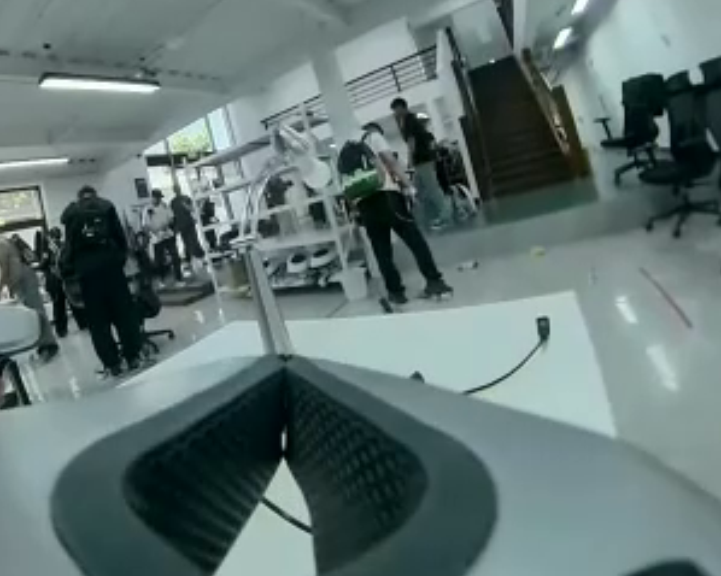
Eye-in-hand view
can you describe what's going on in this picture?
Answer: a gripper with dark textured fingers is in front of a white tabletop that has a cable on it. behind it is a big bright room with several people standing around, some wearing backpacks, near some white shelves. there's also a staircase at the back and some black office chairs on the right.
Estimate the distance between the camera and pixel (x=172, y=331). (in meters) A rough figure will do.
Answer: 3.5 meters
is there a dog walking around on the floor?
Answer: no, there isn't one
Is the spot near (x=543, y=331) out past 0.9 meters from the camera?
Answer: no
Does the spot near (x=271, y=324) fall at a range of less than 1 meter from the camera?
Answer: yes
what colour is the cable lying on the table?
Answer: black
